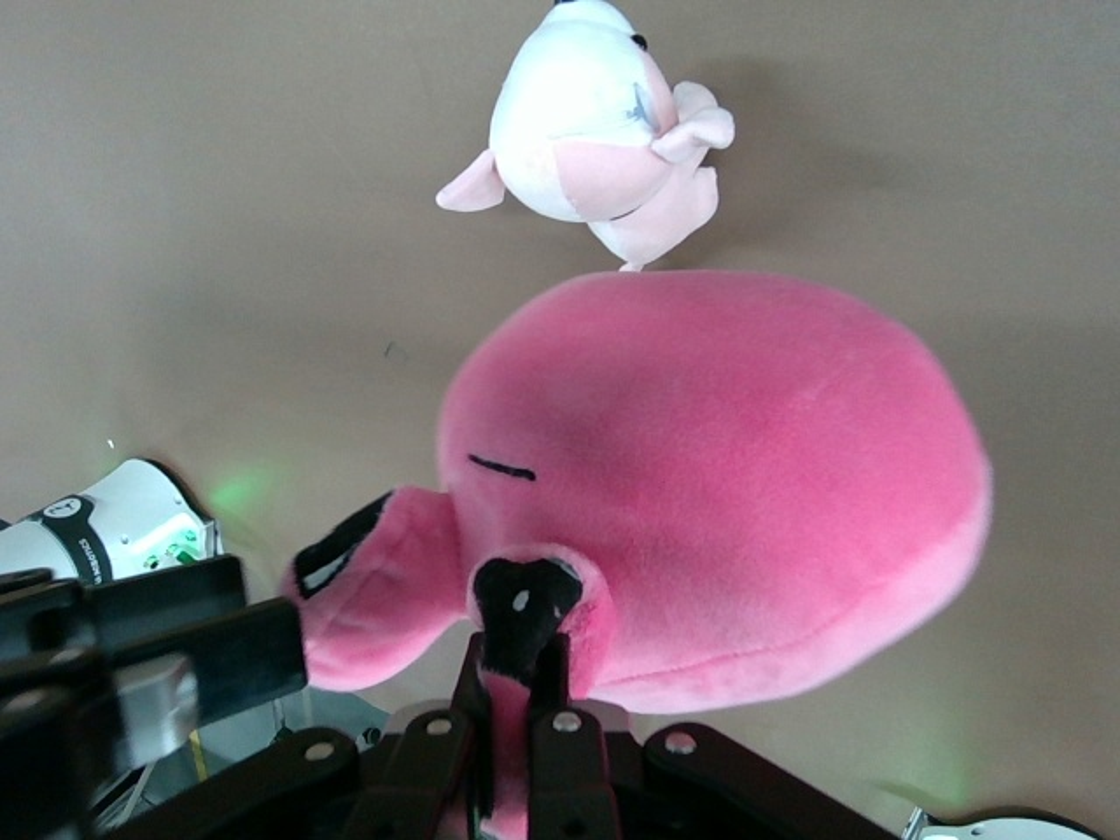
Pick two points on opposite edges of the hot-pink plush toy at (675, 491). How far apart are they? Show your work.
Actual size ≈ 21.0 cm
Endpoints: (311, 673), (937, 361)
Size in the image = √((937 − 311)² + (673 − 361)²) = 699 px
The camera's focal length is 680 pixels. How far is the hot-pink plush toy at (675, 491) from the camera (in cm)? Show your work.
Depth = focal length × actual size ÷ size in the image = 680 × 21.0 ÷ 699 = 20.4 cm
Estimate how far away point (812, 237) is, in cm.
46.7
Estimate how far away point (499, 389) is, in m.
0.21
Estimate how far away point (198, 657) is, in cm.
17.5
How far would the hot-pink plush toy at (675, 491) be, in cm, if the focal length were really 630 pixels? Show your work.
Depth = focal length × actual size ÷ size in the image = 630 × 21.0 ÷ 699 = 18.9 cm
